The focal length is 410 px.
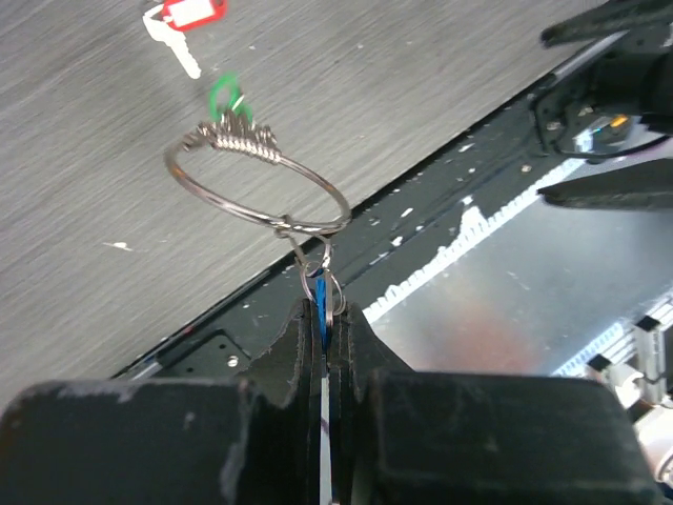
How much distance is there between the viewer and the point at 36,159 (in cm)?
30.3

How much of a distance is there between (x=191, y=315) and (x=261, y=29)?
26.2 centimetres

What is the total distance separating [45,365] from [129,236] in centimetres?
14.5

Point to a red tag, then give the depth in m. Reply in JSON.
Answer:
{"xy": [190, 17], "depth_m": 0.300}

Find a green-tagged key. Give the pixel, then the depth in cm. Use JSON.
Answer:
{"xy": [224, 97], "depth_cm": 33.5}

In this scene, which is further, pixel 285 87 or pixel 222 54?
pixel 285 87

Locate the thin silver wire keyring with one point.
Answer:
(258, 190)

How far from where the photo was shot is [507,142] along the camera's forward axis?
1.504 ft

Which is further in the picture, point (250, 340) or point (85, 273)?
point (250, 340)

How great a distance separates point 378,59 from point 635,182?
28.0cm

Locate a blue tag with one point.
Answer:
[319, 303]

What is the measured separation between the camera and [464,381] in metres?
0.035

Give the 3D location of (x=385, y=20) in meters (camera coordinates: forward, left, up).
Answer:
(0.358, -0.042, 0.204)

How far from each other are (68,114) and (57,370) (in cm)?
23.0

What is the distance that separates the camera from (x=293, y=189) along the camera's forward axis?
15.33 inches

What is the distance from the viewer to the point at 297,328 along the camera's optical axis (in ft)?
0.350

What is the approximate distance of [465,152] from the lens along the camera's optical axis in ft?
1.457

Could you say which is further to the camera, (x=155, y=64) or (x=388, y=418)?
(x=155, y=64)

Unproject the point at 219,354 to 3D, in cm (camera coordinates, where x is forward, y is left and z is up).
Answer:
(42.9, 12.3, -10.3)

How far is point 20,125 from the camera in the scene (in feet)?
0.958

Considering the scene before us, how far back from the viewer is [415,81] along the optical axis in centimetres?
39.1
